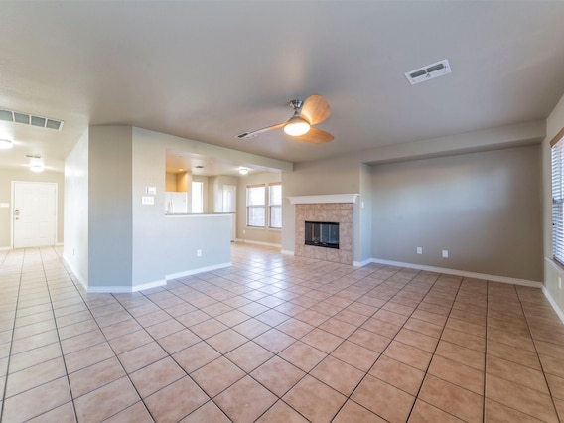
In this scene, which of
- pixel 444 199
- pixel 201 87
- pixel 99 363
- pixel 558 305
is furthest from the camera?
pixel 444 199

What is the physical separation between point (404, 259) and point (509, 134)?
9.13 feet

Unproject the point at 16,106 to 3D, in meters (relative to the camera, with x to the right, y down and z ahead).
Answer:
(-3.14, -1.24, 2.75)

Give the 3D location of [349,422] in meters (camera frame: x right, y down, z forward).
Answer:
(0.39, 1.23, 1.46)

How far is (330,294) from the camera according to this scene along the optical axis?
365 cm

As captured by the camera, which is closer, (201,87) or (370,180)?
(201,87)

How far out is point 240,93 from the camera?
104 inches

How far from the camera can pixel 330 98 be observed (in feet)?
9.21

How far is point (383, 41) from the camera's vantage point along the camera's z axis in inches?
73.7

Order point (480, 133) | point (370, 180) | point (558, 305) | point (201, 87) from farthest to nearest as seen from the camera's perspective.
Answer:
point (370, 180), point (480, 133), point (558, 305), point (201, 87)

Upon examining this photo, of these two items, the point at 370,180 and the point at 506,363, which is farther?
the point at 370,180

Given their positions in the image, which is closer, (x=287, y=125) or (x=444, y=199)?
(x=287, y=125)

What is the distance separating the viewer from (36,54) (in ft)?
6.11

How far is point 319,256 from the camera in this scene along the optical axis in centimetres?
605

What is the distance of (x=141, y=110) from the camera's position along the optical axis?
3.01 metres

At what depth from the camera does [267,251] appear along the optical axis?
23.6 feet

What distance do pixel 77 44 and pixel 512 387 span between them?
4.00 metres

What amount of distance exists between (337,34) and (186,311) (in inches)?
124

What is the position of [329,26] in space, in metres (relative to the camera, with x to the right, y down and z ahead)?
(0.31, -1.26, 1.70)

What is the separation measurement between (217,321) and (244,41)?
2.67m

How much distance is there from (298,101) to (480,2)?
1.58 m

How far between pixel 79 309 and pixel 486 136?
6.27 m

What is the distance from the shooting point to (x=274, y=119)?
338 centimetres
